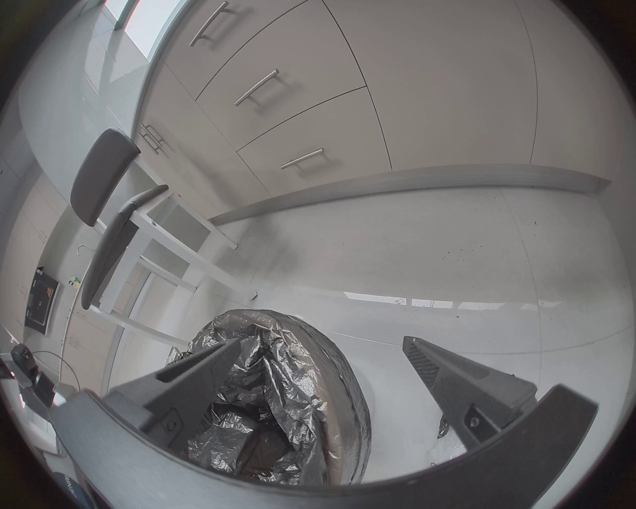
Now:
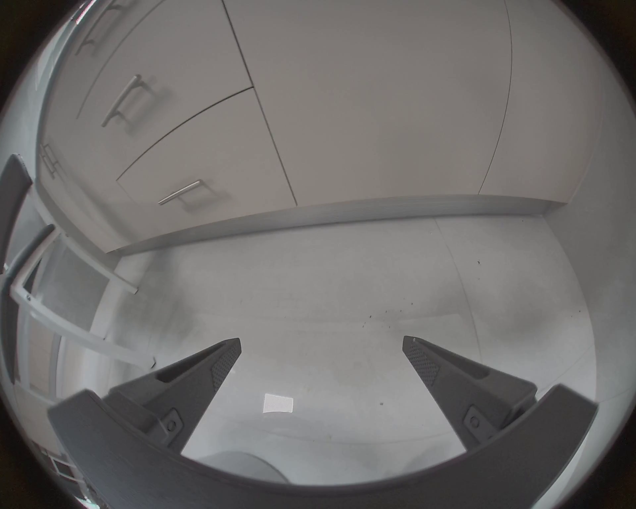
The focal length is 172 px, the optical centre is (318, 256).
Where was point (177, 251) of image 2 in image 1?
[277, 215]
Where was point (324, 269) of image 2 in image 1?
[411, 221]
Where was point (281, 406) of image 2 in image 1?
[376, 317]
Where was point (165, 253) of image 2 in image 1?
[264, 218]
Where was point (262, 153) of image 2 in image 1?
[371, 131]
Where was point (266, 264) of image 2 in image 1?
[363, 218]
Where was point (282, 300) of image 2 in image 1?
[378, 241]
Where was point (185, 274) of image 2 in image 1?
[288, 230]
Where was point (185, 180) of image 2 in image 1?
[305, 150]
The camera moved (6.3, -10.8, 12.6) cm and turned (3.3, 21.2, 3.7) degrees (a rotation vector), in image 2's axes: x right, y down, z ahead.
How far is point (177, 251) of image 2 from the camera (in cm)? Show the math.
Same point in image 1: (277, 215)
Lens distortion: too large to triangulate
Estimated depth ≈ 54.6 cm
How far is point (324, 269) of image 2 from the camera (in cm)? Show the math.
Same point in image 1: (411, 221)
Lens distortion: too large to triangulate
Estimated depth ≈ 37.1 cm
